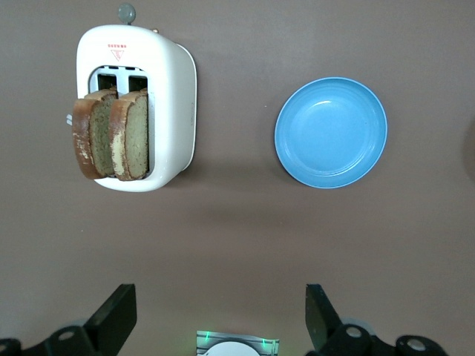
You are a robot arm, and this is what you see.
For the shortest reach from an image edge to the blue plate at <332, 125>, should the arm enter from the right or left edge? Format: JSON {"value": "right"}
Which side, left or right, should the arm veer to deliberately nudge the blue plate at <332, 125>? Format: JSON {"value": "right"}
